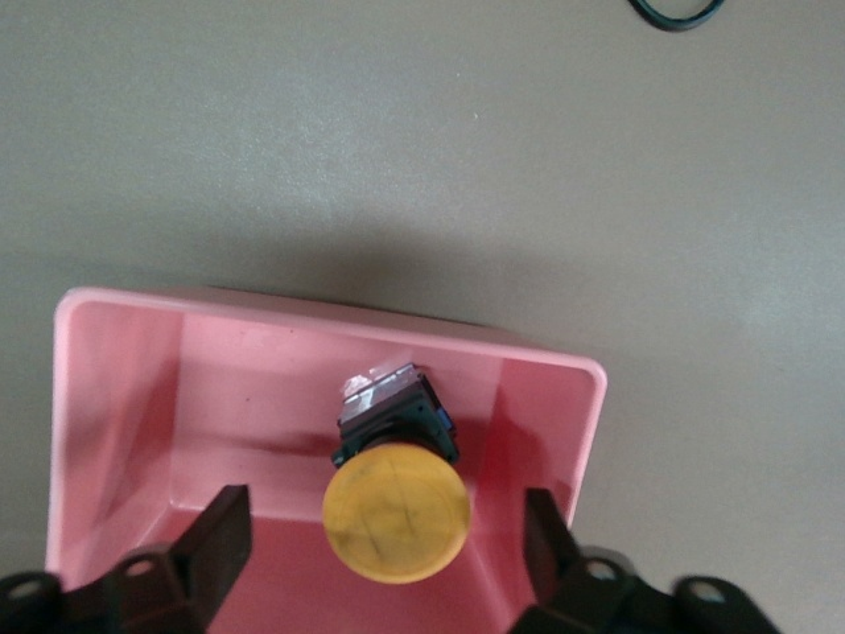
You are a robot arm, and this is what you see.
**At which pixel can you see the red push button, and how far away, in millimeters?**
red push button not found

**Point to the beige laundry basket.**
not visible

**At which pixel can you see a pink bin, and how far away, in millimeters?**
119,396, 149 mm

**The yellow button at 396,515: nearer than 10 mm to the end effector's fingertips? Yes or no?**
no

